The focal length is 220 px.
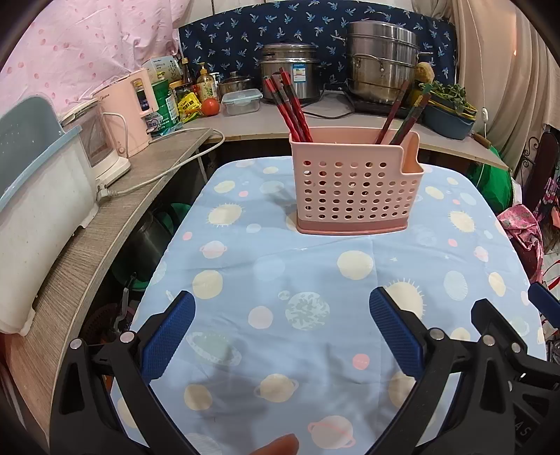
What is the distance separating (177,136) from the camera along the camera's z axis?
552 mm

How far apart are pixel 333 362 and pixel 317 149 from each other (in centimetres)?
23.8

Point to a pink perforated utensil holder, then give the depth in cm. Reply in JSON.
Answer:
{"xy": [354, 182], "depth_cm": 26.1}

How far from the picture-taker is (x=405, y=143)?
0.878ft

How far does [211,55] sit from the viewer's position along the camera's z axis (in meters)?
0.83

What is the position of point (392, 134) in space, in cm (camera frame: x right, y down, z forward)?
(16.2, -13.5, 26.3)

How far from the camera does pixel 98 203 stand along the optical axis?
331 millimetres

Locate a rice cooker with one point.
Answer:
(291, 70)

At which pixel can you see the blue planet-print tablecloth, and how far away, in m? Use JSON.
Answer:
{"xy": [315, 280], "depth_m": 0.271}

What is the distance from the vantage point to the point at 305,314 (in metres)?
0.24

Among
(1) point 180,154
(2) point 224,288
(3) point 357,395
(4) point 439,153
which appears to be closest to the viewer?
(3) point 357,395

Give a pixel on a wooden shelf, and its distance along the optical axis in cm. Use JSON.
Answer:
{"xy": [105, 224], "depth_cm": 29.3}

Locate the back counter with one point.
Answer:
(333, 123)

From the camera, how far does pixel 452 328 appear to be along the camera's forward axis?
0.19 metres

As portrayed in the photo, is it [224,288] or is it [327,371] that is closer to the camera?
[327,371]

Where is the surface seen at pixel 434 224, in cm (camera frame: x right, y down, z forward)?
(27.3, -0.5, 31.0)

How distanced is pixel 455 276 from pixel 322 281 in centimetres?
20.8

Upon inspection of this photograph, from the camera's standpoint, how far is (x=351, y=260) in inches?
11.24

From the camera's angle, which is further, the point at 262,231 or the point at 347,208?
the point at 262,231

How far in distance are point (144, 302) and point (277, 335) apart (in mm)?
202

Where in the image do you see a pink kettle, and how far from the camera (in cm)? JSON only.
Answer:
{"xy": [133, 105], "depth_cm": 44.3}

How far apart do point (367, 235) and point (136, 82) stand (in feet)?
2.35

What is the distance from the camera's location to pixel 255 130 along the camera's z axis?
57.3cm
